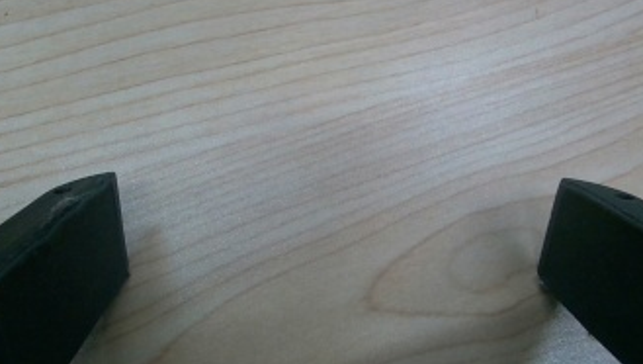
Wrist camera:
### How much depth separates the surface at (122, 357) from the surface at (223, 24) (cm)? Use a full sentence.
Compared with the surface at (122, 357), the surface at (223, 24) is farther from the lens by 2.9 cm.

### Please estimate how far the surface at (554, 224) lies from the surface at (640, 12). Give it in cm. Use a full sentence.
The surface at (554, 224) and the surface at (640, 12) are 9.4 cm apart.

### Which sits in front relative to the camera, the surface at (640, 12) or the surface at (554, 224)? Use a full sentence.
The nearer to the camera, of the surface at (640, 12) and the surface at (554, 224), is the surface at (554, 224).

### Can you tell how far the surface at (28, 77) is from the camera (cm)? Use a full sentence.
The camera sees the surface at (28, 77) at a depth of 11.3 cm.

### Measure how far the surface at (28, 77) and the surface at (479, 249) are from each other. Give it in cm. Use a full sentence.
From the surface at (28, 77) to the surface at (479, 249) it is 13.1 cm.

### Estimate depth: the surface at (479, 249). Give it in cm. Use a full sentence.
Looking through the camera, the surface at (479, 249) is about 11.0 cm away.

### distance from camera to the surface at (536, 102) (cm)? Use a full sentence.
The depth of the surface at (536, 102) is 12.4 cm.

